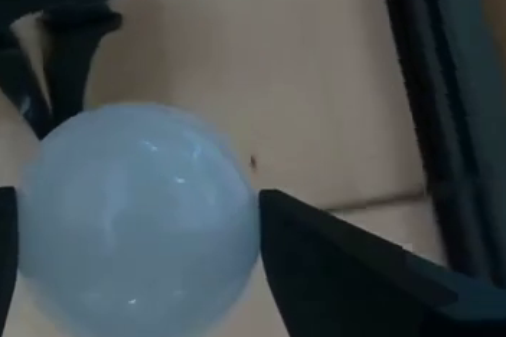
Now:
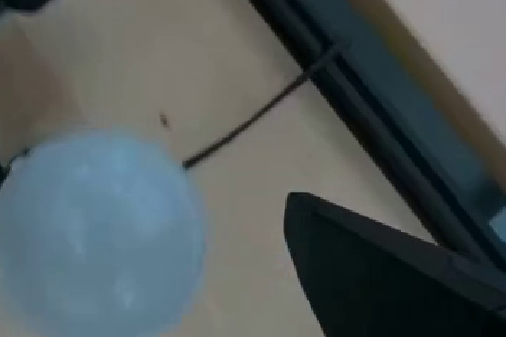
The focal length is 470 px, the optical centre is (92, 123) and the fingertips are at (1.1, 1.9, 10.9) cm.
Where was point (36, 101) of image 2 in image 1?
[141, 81]
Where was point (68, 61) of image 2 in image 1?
[190, 58]
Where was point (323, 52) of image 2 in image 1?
[463, 176]
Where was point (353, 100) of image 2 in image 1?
[469, 243]
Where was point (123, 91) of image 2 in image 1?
[229, 113]
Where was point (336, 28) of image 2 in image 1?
[488, 156]
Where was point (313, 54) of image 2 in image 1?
[451, 171]
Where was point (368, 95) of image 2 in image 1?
[488, 246]
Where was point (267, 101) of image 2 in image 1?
[371, 198]
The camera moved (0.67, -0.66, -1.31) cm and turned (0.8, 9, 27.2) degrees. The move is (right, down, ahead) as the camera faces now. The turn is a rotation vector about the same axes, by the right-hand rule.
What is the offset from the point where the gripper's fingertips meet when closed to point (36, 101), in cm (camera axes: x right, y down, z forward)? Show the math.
Same point in image 1: (141, 81)
Lens distortion: small
With the camera's turn undone = (141, 81) rotated by (-0.8, -9, -27.2) degrees = (47, 87)
Parallax in y = 87 - 101 = -14 px
Pixels from centre = 87 - 123 = -36 px
Depth = (focal length * move down - pixels from centre * move ahead) / parallax = (470 * (-0.66) - (-36) * (-1.31)) / (-14) = (-310.2 - 47.16) / (-14) = -357.36 / (-14) = 25.5 cm
Right of the camera = (x - centre x) * depth / focal length = (36 - 92) * 25.5 / 470 = -3.0 cm
Down from the camera = (y - centre y) * depth / focal length = (101 - 123) * 25.5 / 470 = -1.2 cm
Offset = (right, down, depth) - fingertips = (-3.0, -1.2, 25.5) - (1.1, 1.9, 10.9) = (-4.1, -3.1, 14.6) cm
If I closed now, would that point be between the fingertips? no
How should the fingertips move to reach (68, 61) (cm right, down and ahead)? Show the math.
Same point in image 1: (190, 58)
Lens distortion: small
With the camera's turn undone = (190, 58) rotated by (-0.8, -9, -27.2) degrees = (79, 45)
Parallax in y = 45 - 61 = -16 px
Pixels from centre = 45 - 123 = -78 px
Depth = (focal length * move down - pixels from centre * move ahead) / parallax = (470 * (-0.66) - (-78) * (-1.31)) / (-16) = (-310.2 - 102.18) / (-16) = -412.38 / (-16) = 25.8 cm
Right of the camera = (x - centre x) * depth / focal length = (68 - 92) * 25.8 / 470 = -1.3 cm
Down from the camera = (y - centre y) * depth / focal length = (61 - 123) * 25.8 / 470 = -3.4 cm
Offset = (right, down, depth) - fingertips = (-1.3, -3.4, 25.8) - (1.1, 1.9, 10.9) = (-2.4, -5.3, 14.9) cm
If I closed now, would that point be between the fingertips? no
